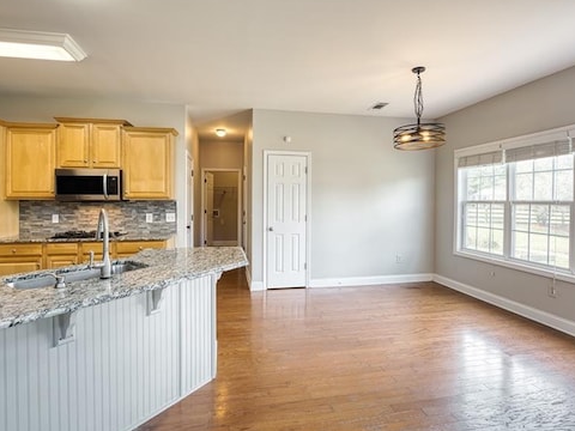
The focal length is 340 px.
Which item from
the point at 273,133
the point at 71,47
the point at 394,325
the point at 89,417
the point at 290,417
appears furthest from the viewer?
the point at 273,133

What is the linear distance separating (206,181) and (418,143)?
19.8ft

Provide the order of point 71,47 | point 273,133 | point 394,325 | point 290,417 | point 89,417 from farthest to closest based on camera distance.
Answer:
point 273,133, point 394,325, point 71,47, point 290,417, point 89,417

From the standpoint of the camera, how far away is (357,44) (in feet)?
9.20

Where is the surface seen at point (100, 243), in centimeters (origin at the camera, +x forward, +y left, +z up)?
(383, 211, -31)

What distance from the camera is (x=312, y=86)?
12.7 feet

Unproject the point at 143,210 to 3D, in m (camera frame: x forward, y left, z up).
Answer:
(4.52, 1.92, 0.08)

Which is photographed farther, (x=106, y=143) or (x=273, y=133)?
(x=273, y=133)

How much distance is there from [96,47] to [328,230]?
3648 mm

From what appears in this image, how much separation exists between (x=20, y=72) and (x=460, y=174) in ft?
18.1

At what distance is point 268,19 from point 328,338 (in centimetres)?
281

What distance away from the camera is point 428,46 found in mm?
2812

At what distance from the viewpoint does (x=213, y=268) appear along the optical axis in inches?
83.9

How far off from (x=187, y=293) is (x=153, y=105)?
10.3 ft

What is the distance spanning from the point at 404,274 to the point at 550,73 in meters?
3.25

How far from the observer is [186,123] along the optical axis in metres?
4.67

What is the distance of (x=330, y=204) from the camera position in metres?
5.15

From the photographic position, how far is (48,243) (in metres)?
3.71

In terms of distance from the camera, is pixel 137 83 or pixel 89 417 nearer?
pixel 89 417

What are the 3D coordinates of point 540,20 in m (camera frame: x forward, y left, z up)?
(2.43, -1.84, 1.42)

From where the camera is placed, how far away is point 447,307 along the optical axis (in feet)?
14.0

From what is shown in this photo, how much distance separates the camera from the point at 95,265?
2234 mm

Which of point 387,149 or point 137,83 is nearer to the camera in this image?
point 137,83
